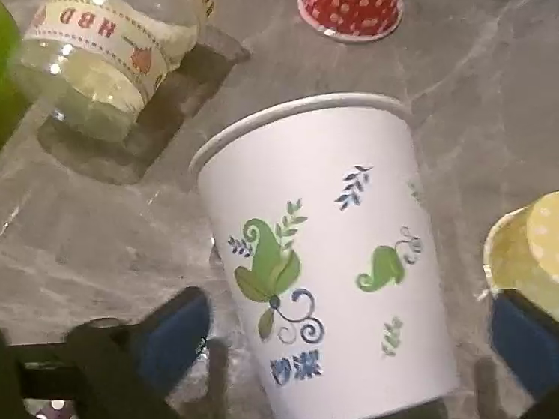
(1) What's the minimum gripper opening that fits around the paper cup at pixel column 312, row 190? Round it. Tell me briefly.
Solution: I'd put it at 2 in.
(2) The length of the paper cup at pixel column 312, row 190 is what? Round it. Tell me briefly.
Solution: Around 3 in long.
